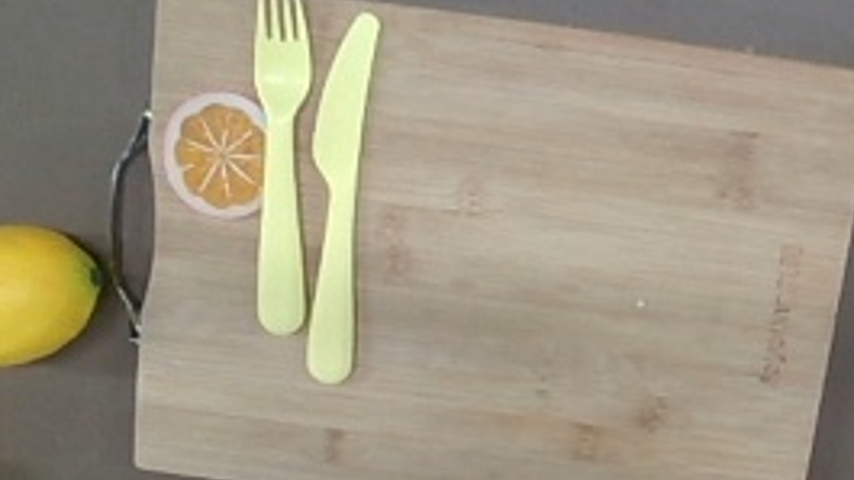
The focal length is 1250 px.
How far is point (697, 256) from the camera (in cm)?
59.2
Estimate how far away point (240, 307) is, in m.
0.597
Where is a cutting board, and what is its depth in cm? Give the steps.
Location: (604, 217)
Opposite edges: (156, 221), (836, 313)
Size in pixels = √((836 − 156)² + (313 − 221)²) = 686 px
Physical size ≈ 32.5 cm
Distance = focal length × physical size ÷ size in pixels = 1250 × 32.5 ÷ 686 = 59.2 cm
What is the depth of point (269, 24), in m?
0.562
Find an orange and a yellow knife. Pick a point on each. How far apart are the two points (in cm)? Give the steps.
Orange: at (217, 127), depth ≈ 57.4 cm
Yellow knife: at (339, 127), depth ≈ 57.4 cm
Difference across the image ≈ 5.7 cm
Depth difference = 57.4 − 57.4 = 0.0 cm
Straight-line distance = √(difference across the image² + depth difference²) = √(5.7² + 0.0²) = 5.7 cm
